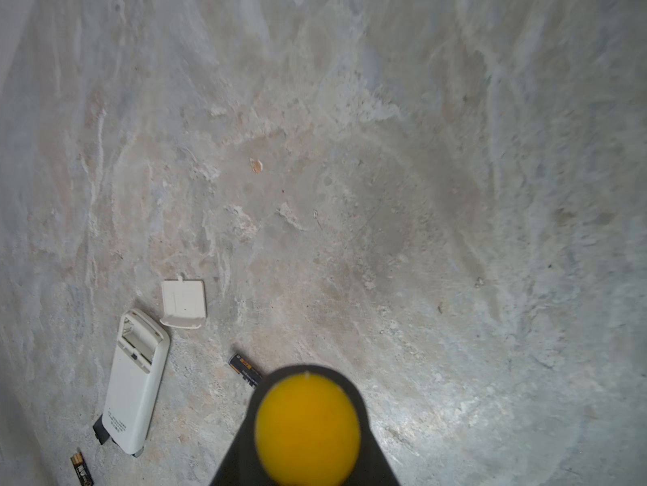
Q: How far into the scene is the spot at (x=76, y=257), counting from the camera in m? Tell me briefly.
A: Roughly 0.279m from the viewpoint.
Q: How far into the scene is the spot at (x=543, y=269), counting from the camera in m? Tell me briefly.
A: Roughly 0.137m from the viewpoint.
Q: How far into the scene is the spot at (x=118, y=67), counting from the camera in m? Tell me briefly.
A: Roughly 0.234m from the viewpoint.
